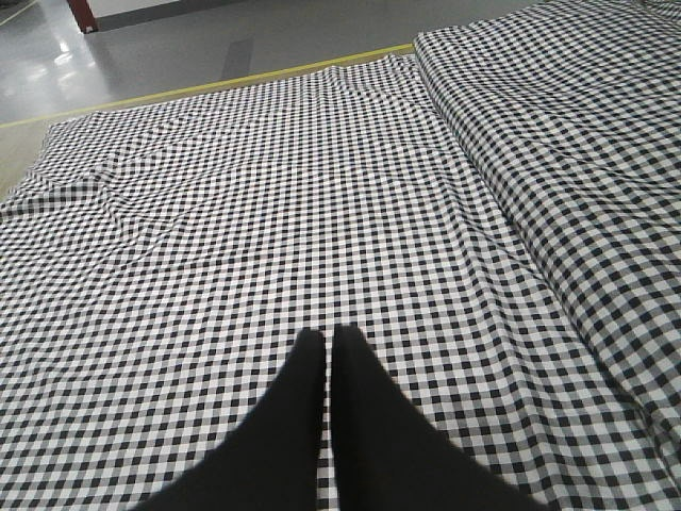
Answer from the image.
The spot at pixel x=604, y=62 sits 96 cm from the camera.
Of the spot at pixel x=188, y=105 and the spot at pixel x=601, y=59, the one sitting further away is the spot at pixel x=188, y=105.
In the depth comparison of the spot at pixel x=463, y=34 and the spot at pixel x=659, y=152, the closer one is the spot at pixel x=659, y=152.
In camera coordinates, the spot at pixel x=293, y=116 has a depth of 124 cm.
